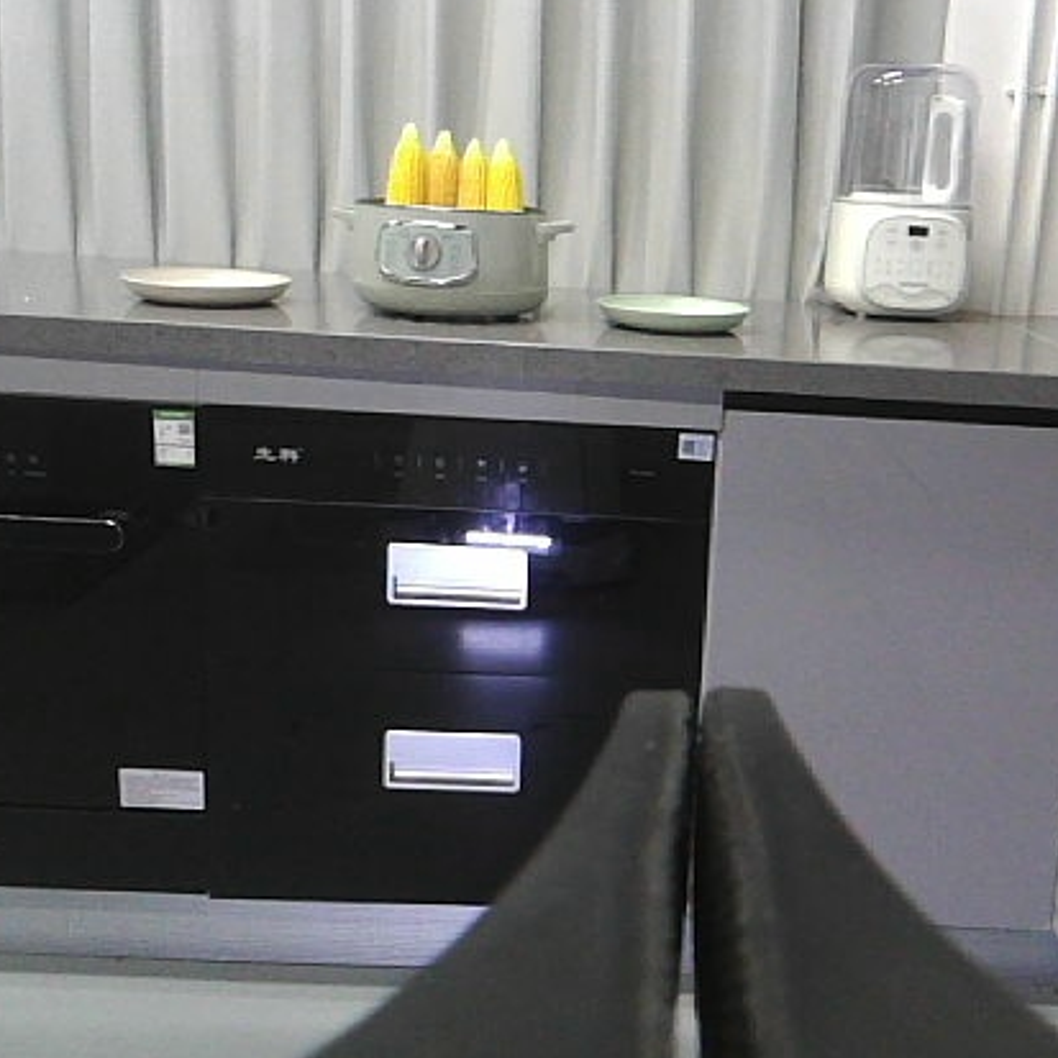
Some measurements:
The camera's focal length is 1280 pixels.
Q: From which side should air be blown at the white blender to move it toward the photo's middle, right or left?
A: right
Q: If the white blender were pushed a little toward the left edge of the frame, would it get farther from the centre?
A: no
